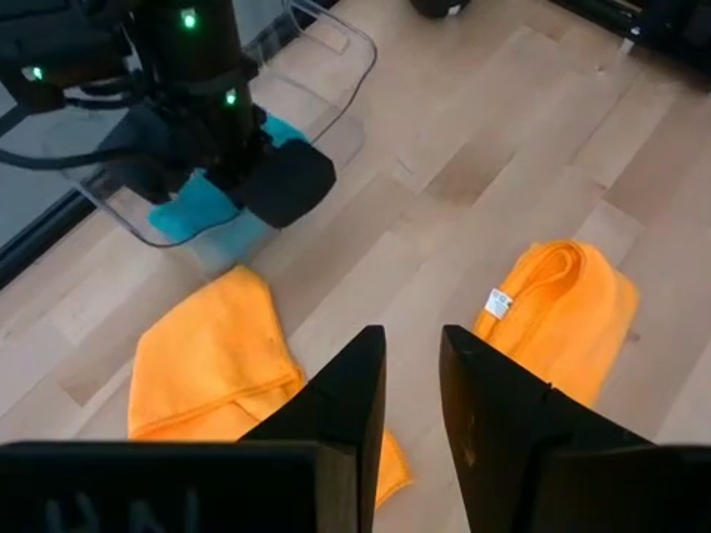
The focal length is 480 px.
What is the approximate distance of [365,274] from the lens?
441 mm

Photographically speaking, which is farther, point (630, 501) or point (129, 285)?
point (129, 285)

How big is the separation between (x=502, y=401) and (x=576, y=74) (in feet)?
1.808

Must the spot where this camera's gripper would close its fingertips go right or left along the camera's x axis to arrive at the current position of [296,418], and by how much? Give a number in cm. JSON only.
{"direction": "left", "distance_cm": 2.1}

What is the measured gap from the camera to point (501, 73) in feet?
1.722

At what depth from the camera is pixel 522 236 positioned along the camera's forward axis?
44.6cm

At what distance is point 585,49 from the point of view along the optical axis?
53.2cm

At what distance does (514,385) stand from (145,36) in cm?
29.1

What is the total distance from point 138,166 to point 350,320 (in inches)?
8.21

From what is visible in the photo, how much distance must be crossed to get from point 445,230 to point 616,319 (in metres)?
0.165

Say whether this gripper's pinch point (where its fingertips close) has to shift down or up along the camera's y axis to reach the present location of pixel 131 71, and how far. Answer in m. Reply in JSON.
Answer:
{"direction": "up", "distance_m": 0.138}

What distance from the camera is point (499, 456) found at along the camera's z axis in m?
0.069

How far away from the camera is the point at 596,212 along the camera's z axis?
0.451 metres

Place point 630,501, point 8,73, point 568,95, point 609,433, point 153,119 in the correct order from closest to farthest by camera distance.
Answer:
point 630,501
point 609,433
point 8,73
point 153,119
point 568,95

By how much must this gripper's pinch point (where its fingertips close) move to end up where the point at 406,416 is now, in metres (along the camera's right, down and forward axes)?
(0.029, 0.103, 0.281)

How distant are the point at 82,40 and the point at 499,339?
1.124ft

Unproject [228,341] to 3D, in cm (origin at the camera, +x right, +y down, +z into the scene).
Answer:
(-10.3, 6.1, 39.5)

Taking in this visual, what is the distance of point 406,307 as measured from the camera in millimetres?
426

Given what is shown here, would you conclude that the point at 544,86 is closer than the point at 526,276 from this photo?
No

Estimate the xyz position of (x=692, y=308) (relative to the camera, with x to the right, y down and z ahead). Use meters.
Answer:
(0.296, 0.037, 0.409)

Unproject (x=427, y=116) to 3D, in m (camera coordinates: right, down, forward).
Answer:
(0.076, -0.159, 0.507)

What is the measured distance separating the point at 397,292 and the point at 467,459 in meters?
0.349

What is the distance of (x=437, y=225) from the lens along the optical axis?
1.495 feet

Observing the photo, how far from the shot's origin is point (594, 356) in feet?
1.211

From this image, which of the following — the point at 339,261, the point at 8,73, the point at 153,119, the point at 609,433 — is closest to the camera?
the point at 609,433

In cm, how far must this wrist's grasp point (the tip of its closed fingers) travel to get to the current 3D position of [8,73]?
27.0

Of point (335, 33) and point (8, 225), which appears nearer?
point (8, 225)
